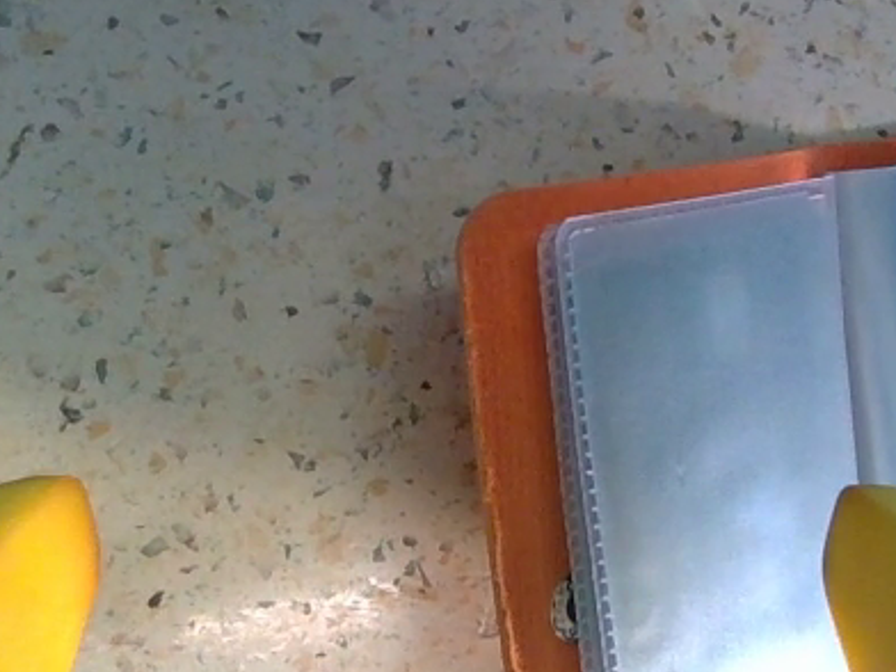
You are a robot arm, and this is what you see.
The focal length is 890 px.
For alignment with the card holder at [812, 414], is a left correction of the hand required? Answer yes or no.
No.
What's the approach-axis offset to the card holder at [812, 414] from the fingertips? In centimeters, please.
3.2
